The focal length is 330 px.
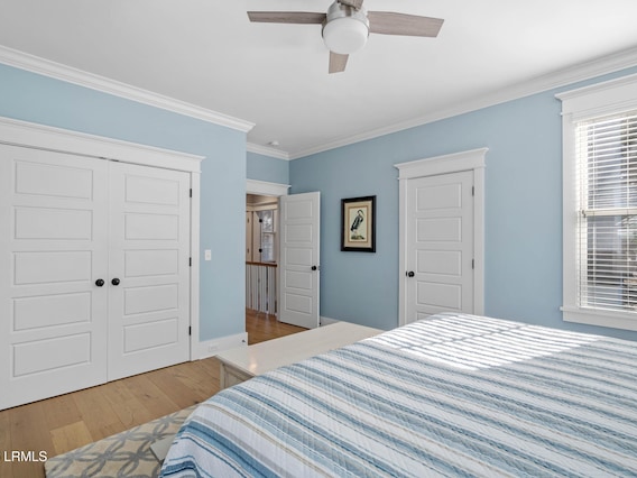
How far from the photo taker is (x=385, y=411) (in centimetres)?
101

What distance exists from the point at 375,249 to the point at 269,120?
2025 millimetres

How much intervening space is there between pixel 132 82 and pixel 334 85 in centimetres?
181

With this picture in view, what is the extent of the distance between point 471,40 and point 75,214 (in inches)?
132

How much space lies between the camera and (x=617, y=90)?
2573 mm

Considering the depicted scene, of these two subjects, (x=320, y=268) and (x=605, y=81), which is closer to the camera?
(x=605, y=81)

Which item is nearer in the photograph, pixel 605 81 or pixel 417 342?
pixel 417 342

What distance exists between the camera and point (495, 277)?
3.21 m

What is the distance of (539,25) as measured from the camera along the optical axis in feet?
7.17

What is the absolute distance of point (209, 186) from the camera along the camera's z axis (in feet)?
12.1

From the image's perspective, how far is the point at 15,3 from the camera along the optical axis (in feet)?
6.55

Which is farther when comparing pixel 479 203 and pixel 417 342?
pixel 479 203

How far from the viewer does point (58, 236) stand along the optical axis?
8.93 ft

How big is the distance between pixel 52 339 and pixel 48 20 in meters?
2.32

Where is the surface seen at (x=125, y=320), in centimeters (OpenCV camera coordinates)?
(-179, 75, 309)

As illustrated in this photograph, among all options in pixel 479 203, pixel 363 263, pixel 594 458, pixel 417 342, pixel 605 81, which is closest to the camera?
pixel 594 458

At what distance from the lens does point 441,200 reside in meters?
3.60

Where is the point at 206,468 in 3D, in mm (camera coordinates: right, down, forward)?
(-305, 627, 914)

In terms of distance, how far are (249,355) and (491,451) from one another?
1.54m

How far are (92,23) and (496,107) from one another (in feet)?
11.0

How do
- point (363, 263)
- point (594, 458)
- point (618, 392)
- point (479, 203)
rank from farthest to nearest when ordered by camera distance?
point (363, 263), point (479, 203), point (618, 392), point (594, 458)

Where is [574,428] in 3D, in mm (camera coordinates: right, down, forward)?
(709, 523, 925)

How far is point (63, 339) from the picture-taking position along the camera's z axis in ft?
9.02
